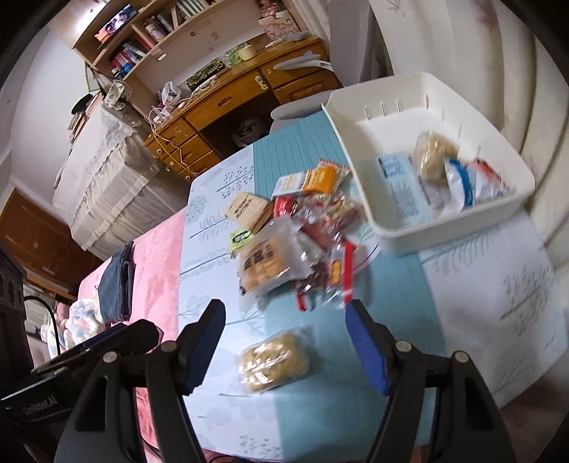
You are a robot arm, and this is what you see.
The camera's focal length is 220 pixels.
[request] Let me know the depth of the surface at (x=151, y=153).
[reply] ~1214 millimeters
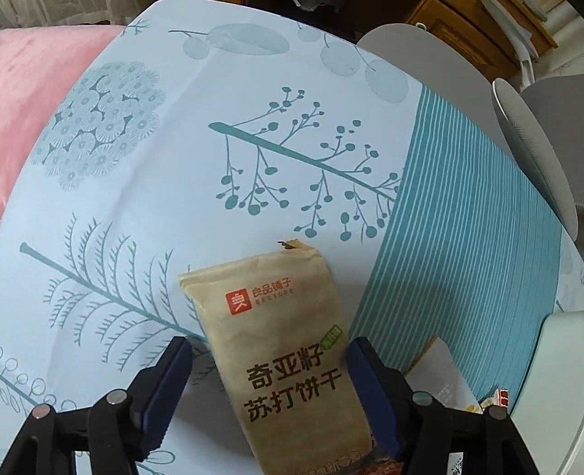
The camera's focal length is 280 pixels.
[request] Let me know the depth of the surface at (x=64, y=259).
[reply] ~108 millimeters
